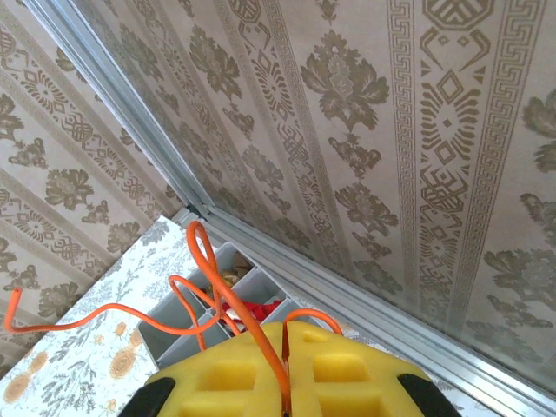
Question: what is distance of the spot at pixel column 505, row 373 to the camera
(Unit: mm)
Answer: 362

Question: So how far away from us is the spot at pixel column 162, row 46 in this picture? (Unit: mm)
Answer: 348

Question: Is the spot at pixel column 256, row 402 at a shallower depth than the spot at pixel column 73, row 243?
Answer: Yes.

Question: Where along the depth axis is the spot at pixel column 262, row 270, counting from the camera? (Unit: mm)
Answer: 403

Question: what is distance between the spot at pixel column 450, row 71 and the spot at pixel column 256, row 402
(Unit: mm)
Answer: 176

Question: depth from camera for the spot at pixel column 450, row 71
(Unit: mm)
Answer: 169

